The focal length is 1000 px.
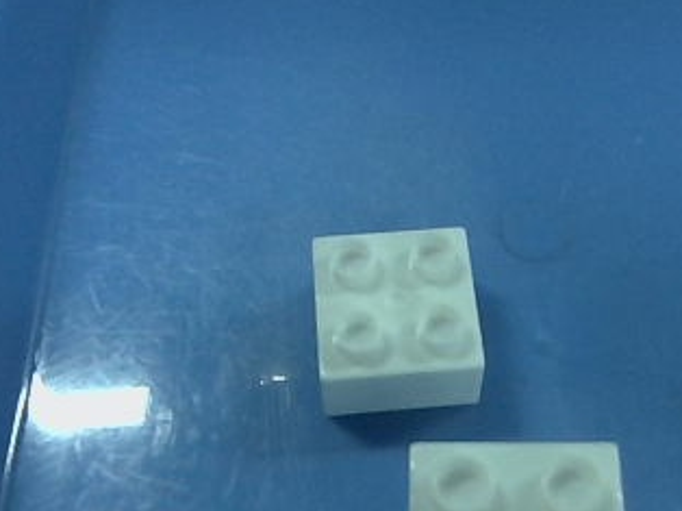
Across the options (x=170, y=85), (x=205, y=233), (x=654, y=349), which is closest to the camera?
(x=654, y=349)

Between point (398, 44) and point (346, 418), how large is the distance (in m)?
0.102

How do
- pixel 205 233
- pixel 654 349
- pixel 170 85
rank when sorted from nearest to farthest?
1. pixel 654 349
2. pixel 205 233
3. pixel 170 85

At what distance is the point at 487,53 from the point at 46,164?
0.363 ft

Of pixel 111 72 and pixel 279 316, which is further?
pixel 111 72

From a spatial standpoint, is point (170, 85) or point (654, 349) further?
point (170, 85)

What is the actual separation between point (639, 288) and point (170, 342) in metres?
0.104

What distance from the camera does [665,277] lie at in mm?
221

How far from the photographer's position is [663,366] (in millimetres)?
211

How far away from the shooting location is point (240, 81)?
0.255 m

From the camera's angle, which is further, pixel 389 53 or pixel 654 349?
pixel 389 53

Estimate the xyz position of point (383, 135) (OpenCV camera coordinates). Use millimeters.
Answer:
(10, -29, 245)

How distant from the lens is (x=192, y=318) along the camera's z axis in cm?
22.3

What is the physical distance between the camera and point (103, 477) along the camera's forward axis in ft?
0.676

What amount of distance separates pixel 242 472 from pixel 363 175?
0.076m

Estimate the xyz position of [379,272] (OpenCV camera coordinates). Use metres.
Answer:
(0.008, 0.004, 0.204)

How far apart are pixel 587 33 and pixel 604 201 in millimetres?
52

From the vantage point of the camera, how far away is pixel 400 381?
0.641 ft

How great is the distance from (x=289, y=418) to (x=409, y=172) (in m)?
0.066

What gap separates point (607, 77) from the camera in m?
0.250

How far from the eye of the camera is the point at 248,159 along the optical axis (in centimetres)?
24.3

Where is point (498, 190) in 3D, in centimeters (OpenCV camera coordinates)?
(3.7, -1.5, 23.5)

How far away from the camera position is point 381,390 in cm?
19.9
